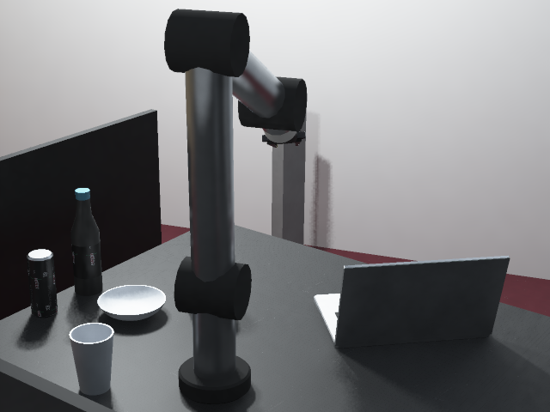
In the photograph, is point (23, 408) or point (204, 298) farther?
point (204, 298)

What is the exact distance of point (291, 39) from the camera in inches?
164.77

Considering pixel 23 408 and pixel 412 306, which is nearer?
pixel 23 408

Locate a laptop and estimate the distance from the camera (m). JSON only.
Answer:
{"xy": [414, 301], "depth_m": 1.912}

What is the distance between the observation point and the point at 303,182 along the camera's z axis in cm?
418.6

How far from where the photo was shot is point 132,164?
101.20 inches

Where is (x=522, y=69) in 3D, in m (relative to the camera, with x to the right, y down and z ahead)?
(0.961, -0.533, 3.919)

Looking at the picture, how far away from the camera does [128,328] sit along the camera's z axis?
6.646 feet

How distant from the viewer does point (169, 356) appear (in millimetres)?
1922

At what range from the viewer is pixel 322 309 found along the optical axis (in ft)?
6.84

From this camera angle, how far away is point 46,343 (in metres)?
1.96

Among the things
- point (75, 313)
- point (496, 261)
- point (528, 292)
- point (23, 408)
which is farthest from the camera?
point (528, 292)

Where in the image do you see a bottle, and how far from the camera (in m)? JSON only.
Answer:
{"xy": [86, 247], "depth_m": 2.118}

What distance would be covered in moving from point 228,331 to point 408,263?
360mm

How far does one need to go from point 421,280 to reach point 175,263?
0.66 m

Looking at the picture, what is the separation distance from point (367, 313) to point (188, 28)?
675 mm

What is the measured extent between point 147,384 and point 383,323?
46.3cm

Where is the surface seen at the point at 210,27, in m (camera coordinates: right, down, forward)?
(-0.099, -0.274, 1.539)

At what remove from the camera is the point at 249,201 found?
4.51 meters
